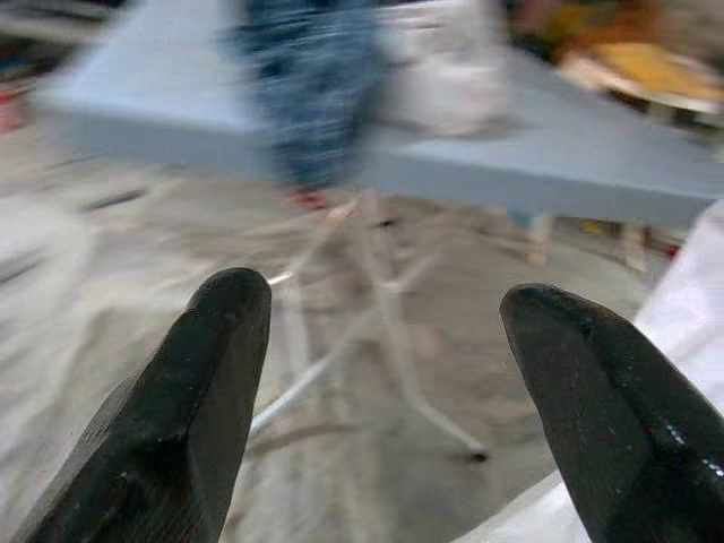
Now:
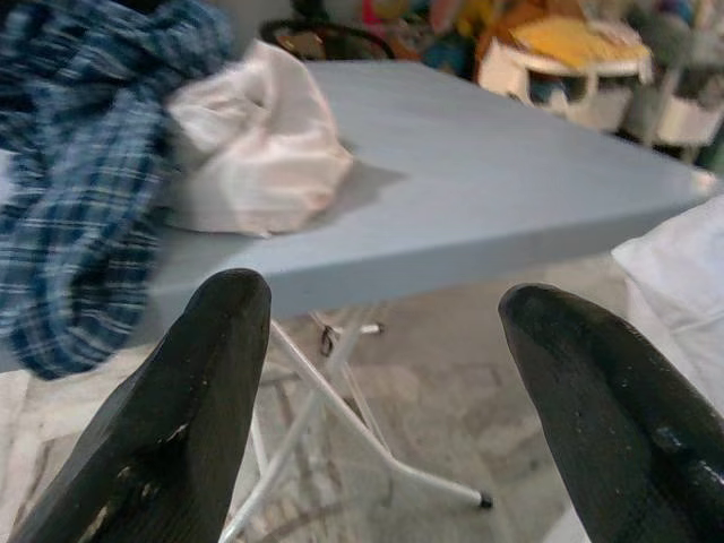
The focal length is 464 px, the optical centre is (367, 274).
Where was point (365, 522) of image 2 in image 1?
[376, 444]
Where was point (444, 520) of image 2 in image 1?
[444, 460]
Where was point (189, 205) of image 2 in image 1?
[394, 96]
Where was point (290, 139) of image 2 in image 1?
[474, 67]
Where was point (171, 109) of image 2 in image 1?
[383, 18]
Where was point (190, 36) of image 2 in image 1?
out of view
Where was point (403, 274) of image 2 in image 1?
[545, 194]
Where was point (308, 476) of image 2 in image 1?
[330, 397]
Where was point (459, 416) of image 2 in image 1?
[470, 381]
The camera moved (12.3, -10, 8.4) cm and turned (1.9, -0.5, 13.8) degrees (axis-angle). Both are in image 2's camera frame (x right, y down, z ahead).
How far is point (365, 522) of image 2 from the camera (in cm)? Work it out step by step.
Match in image 1: (376, 444)
Lens distortion: small
Corrected for the turn = (376, 444) rotated by (-1.9, 0.5, -13.8) degrees = (423, 454)
Parallax in y = 454 − 522 = -68 px
Pixels from centre = 454 − 274 = 180 px
Depth = (focal length × move down − pixels from centre × move ahead) ÷ parallax = (464 × (-10) − 180 × 8.4) ÷ (-68) = (-4640 − 1512) ÷ (-68) = -6152 ÷ (-68) = 90.5 cm
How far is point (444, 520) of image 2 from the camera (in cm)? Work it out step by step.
Match in image 1: (444, 460)
Lens distortion: small
Corrected for the turn = (444, 460) rotated by (-1.9, 0.5, -13.8) degrees = (494, 454)
Parallax in y = 454 − 520 = -66 px
Pixels from centre = 454 − 274 = 180 px
Depth = (focal length × move down − pixels from centre × move ahead) ÷ parallax = (464 × (-10) − 180 × 8.4) ÷ (-66) = (-4640 − 1512) ÷ (-66) = -6152 ÷ (-66) = 93.2 cm
